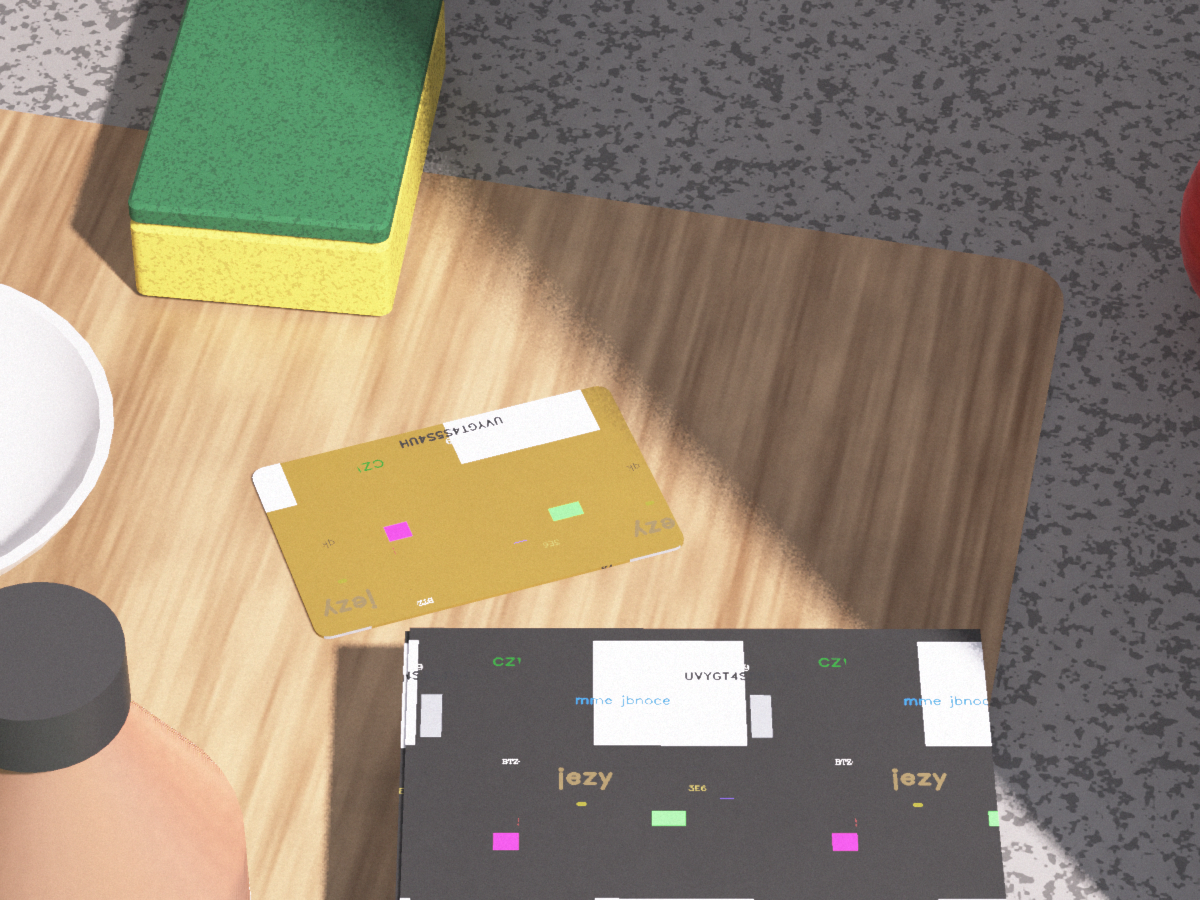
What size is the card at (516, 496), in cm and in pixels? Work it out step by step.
Physical span: about 8.6 cm
Edge pixels: (284, 556), (646, 463)
Span in the image = sqrt((646 - 284)^2 + (556 - 463)^2) = 374 px
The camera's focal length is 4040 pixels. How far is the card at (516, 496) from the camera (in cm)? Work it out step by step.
Distance = focal length * physical span / span in the image = 4040 * 8.6 / 374 = 92.9 cm
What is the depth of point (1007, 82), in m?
1.01
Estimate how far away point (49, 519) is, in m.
0.89
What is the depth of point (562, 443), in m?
0.92
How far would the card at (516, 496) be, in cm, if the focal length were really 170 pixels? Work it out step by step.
Distance = focal length * physical span / span in the image = 170 * 8.6 / 374 = 3.9 cm
